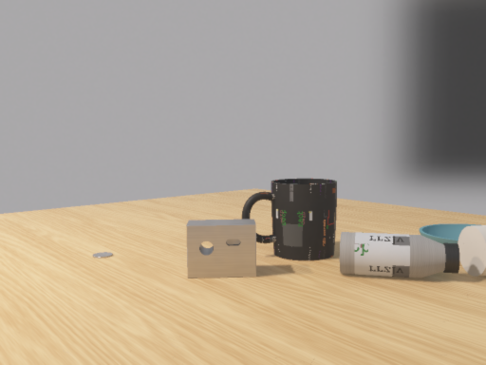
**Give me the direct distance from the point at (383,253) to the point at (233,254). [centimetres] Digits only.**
15.3

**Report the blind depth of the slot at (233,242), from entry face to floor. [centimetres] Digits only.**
0.7

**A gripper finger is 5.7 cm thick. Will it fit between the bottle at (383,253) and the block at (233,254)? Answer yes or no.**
Yes.

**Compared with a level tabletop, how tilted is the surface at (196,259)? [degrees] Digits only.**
90

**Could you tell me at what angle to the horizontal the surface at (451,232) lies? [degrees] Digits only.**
55

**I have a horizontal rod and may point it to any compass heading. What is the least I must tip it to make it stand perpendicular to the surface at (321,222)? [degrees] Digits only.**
2

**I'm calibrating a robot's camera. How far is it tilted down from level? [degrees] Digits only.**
5

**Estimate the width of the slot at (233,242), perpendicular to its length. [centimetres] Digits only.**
0.7

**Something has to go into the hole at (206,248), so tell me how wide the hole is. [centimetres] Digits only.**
1.5

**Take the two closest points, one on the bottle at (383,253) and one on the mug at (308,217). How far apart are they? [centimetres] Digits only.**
3.8

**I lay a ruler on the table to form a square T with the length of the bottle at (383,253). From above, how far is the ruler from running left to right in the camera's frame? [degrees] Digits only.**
74

